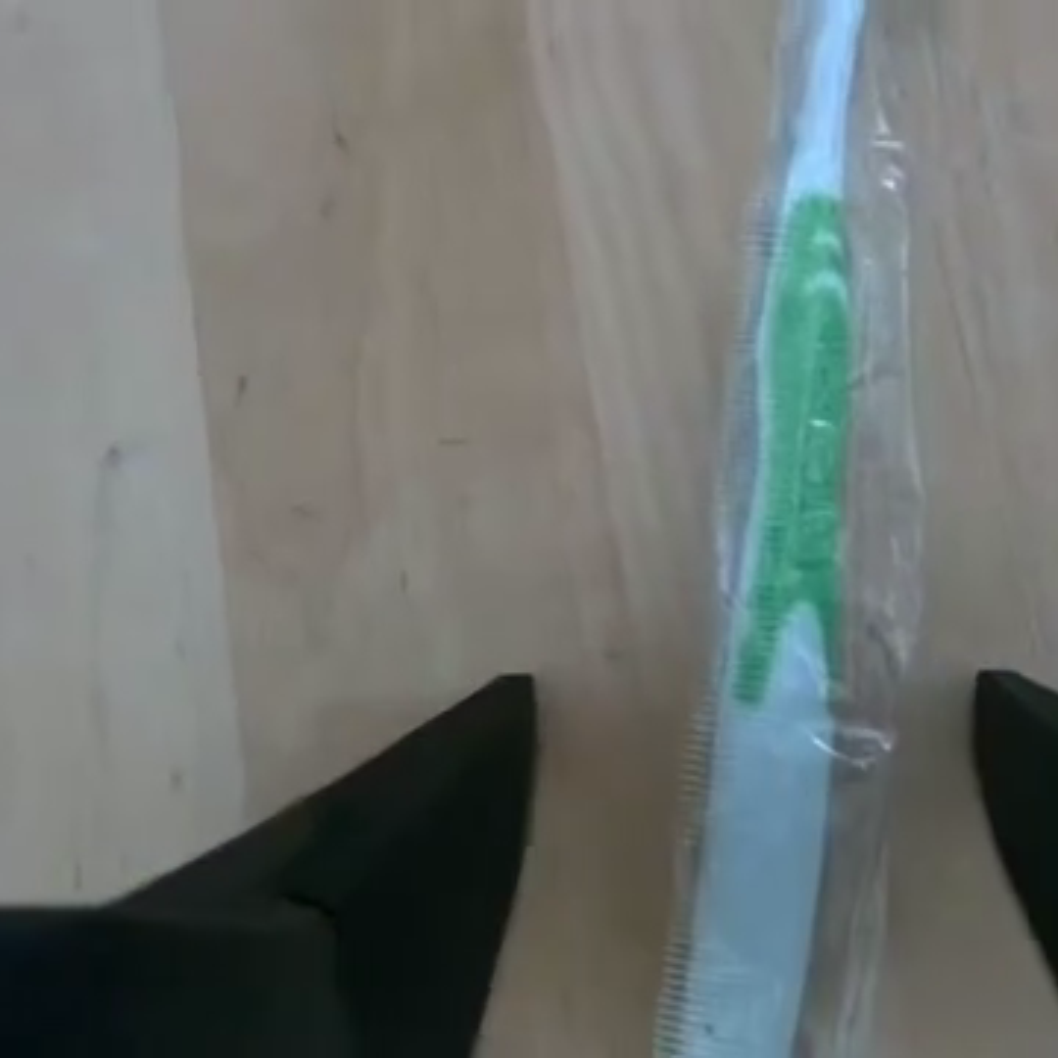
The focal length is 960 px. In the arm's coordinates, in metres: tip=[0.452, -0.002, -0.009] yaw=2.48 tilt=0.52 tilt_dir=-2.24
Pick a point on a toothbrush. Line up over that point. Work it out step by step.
Toothbrush: at (742, 983)
Going straight down, the gripper lands at: (748, 704)
Offset right in the picture ≈ -0.002 m
Offset up in the picture ≈ -0.028 m
Picture right, in the arm's axes = (cos(yaw), sin(yaw)) = (cos(2.48), sin(2.48)) = (-0.789, 0.614)
Picture up, in the arm's axes = (-sin(yaw), cos(yaw)) = (-0.614, -0.789)
Move = offset right × picture right + offset up × picture up = -0.002 × (-0.789, 0.614) + (-0.028) × (-0.614, -0.789) = (0.019, 0.021) m
Target = tip + move = (0.452, -0.002) + (0.019, 0.021) = (0.471, 0.019) m
Distance to move = √(0.019² + 0.021²) = 0.028 m
Lined up before the move (within 0.02 m)? 0.028 ≥ 0.02, so no
